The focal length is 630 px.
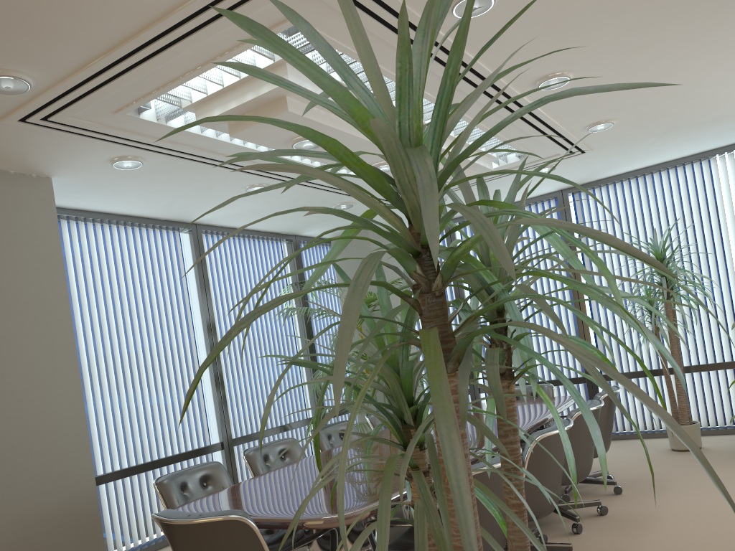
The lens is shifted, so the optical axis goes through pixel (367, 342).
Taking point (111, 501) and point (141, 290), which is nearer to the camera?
point (111, 501)

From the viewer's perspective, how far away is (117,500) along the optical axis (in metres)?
5.52

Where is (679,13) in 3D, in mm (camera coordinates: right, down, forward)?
(1712, -1806, 3474)

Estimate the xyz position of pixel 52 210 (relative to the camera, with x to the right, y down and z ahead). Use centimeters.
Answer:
(-224, -94, 451)

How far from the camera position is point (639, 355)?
7335 millimetres

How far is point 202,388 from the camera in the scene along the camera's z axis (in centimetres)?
649

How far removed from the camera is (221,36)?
118 inches

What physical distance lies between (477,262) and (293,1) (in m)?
2.28

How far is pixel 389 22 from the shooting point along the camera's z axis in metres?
3.07

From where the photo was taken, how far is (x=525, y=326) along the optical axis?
800 millimetres

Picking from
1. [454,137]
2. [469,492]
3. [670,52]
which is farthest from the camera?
[454,137]

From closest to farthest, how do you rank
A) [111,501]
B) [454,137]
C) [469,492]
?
1. [469,492]
2. [454,137]
3. [111,501]

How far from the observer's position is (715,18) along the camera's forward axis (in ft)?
11.8

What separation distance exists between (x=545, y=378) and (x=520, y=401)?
6.09 ft

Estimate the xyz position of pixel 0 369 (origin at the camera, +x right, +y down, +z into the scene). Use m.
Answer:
(-2.36, 0.17, 4.07)

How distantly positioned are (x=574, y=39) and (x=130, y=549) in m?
5.18

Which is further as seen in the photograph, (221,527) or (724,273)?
(724,273)

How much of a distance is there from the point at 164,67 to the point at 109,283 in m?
2.99

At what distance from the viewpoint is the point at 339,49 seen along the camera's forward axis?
328 centimetres

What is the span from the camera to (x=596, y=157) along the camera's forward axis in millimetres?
6310

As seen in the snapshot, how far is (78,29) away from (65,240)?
298 cm

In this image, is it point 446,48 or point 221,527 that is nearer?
point 221,527

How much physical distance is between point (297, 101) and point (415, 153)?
3085 mm
